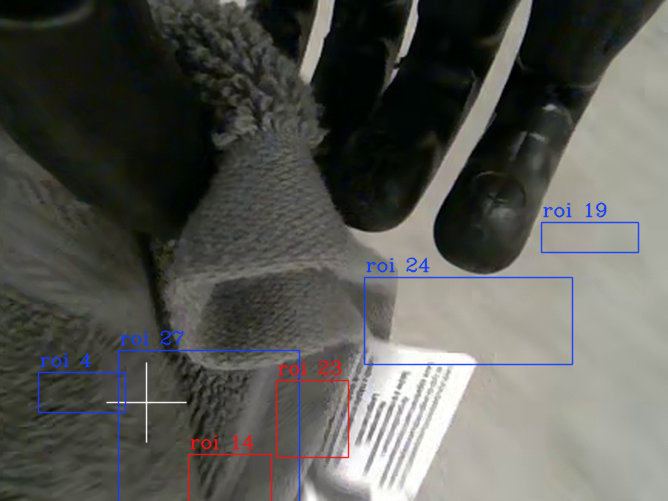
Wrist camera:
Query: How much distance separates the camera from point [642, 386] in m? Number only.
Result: 0.519
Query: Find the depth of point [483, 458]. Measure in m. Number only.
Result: 0.563
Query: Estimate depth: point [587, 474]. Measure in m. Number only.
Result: 0.528
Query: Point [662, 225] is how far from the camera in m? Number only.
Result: 0.528
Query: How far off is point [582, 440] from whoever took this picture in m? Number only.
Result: 0.532
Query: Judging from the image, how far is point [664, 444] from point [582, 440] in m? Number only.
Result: 0.061
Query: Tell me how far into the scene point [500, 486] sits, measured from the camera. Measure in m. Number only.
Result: 0.554
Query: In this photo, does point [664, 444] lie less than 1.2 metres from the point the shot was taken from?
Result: Yes
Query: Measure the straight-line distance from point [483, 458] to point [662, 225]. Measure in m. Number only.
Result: 0.256
